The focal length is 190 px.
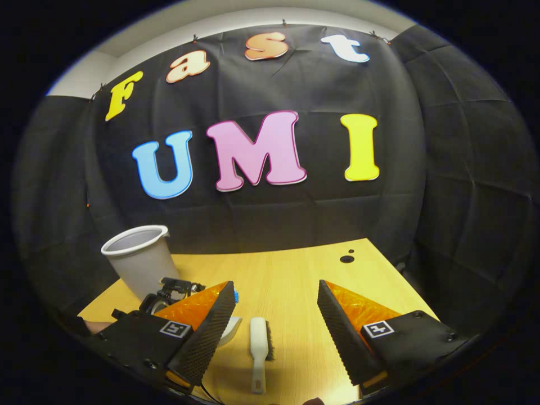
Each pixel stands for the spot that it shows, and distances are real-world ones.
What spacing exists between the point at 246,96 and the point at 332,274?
2.851 ft

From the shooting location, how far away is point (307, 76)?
0.596m

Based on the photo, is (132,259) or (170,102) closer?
(132,259)

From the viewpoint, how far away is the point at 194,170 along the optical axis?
2.438 feet

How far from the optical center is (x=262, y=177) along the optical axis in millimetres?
741

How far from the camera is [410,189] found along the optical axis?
72.1 centimetres

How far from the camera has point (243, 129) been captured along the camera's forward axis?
27.04 inches

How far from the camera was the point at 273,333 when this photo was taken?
13.02 inches

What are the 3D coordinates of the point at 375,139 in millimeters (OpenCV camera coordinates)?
(471, -327, 664)

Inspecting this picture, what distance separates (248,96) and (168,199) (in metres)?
0.653

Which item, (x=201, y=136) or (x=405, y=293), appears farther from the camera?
(x=201, y=136)

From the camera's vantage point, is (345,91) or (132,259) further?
(345,91)

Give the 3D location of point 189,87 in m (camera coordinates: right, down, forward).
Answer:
(-0.387, -0.622, 0.625)

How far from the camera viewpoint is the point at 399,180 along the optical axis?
2.339 feet

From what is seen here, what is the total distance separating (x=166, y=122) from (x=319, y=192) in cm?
80.5

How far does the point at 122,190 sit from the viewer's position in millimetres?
760

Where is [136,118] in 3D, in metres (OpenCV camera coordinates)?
(-0.702, -0.506, 0.652)

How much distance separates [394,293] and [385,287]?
43 millimetres

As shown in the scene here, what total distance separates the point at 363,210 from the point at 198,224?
79.7cm

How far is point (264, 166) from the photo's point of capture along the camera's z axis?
728mm
